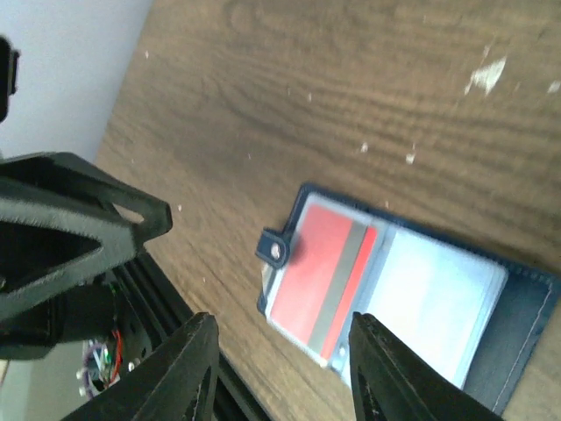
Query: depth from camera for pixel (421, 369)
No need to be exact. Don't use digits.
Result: six centimetres
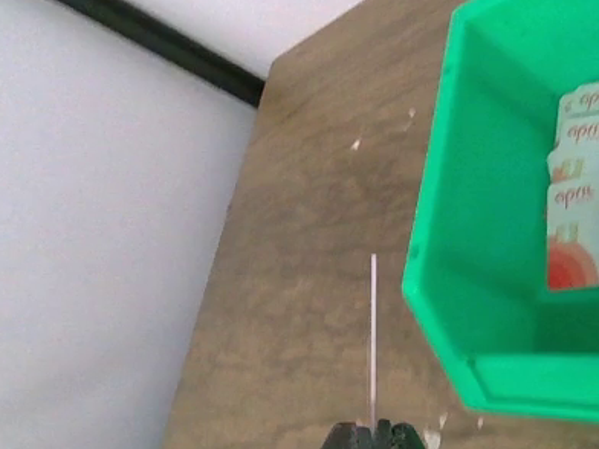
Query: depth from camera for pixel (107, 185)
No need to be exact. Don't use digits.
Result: sixty-six centimetres
